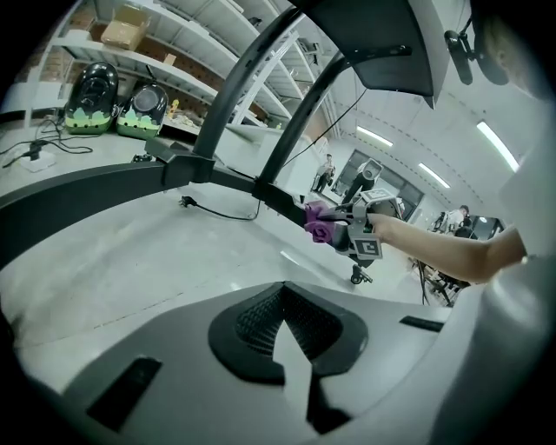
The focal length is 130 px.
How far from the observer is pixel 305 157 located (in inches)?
31.83

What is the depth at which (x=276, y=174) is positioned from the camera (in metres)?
0.393

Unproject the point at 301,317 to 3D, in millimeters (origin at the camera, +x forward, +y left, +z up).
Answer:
(81, -15, -71)

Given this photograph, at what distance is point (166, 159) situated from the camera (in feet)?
0.562

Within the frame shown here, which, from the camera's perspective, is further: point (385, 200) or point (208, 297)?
point (385, 200)

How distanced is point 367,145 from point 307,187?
553.7 centimetres

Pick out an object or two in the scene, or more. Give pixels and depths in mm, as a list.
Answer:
- cloth (317, 223): 312 mm

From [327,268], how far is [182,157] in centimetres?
48.5

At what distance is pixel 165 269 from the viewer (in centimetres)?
15.5

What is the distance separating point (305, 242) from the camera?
502 millimetres

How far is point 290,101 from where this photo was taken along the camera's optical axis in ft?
6.377

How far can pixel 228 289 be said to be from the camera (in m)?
0.191

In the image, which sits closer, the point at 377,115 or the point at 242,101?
the point at 242,101

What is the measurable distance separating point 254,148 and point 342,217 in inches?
33.80

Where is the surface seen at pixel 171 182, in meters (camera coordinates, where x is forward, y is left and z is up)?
(0.204, 0.207, 0.070)

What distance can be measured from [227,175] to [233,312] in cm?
33.3

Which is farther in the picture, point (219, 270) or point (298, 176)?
point (298, 176)

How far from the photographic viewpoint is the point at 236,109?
1.187 meters
